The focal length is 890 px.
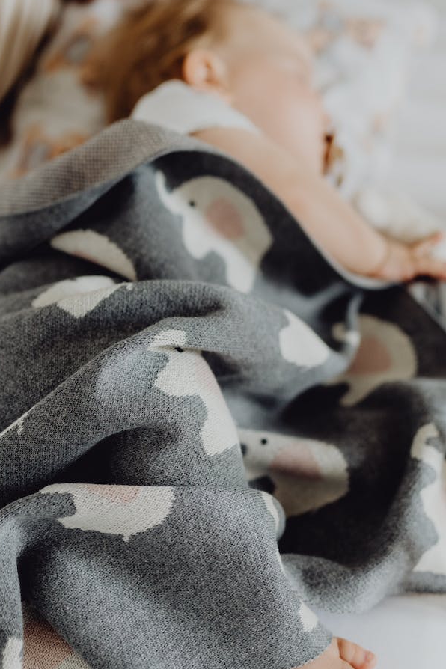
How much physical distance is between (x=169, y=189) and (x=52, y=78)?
44cm

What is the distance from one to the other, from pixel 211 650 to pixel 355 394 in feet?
0.94

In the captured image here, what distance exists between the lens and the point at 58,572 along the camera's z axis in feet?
1.79

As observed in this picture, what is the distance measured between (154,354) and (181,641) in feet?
0.59

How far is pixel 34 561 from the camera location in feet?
1.82

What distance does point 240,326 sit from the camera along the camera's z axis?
0.62m

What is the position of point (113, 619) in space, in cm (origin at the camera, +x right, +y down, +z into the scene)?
(-7, 17, 54)

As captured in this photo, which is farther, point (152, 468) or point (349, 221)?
point (349, 221)

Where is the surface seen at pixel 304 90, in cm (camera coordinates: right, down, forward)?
(9, -27, 97)

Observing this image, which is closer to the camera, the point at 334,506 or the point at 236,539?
the point at 236,539

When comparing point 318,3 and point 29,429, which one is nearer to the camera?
point 29,429

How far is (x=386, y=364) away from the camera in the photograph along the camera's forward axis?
2.64 ft

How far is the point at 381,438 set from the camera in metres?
0.69

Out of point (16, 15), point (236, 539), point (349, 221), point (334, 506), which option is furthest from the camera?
point (16, 15)

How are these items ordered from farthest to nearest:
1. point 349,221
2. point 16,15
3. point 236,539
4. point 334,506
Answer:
point 16,15 > point 349,221 > point 334,506 > point 236,539

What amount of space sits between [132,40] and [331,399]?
54 centimetres

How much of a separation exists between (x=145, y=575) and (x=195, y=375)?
0.43 ft

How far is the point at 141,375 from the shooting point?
1.88 ft

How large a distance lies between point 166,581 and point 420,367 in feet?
1.10

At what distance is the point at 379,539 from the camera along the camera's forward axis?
0.63 meters

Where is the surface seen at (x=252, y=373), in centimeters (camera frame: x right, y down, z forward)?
(2, 3, 65)

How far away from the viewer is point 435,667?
0.59m

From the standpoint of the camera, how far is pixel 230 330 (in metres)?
0.62
